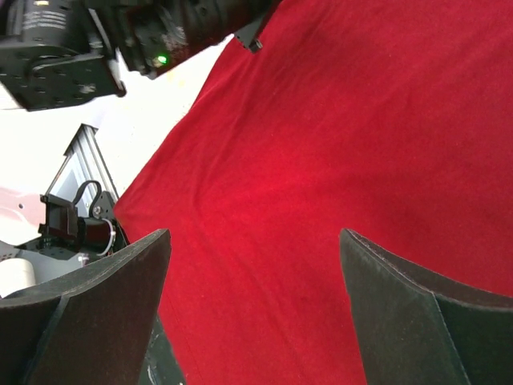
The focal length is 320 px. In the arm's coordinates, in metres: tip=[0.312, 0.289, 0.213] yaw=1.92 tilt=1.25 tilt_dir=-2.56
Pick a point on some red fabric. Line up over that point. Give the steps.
Red fabric: at (367, 122)
Spot straight below the gripper: (370, 265)
Gap right in the image ≈ 0.013 m
Gap up in the image ≈ 0.147 m
Image right, in the arm's axes = (cos(yaw), sin(yaw)) = (cos(1.92), sin(1.92)) = (-0.342, 0.940)
Image up, in the arm's axes = (-sin(yaw), cos(yaw)) = (-0.940, -0.342)
Move = gap right × image right + gap up × image up = 0.013 × (-0.342, 0.940) + 0.147 × (-0.940, -0.342) = (-0.143, -0.038) m
Goal = tip + move = (0.312, 0.289) + (-0.143, -0.038) = (0.169, 0.251) m
Length of the move = √((-0.143)² + (-0.038)²) = 0.148 m
Lined up before moving (within 0.02 m)? 0.148 ≥ 0.02, so no
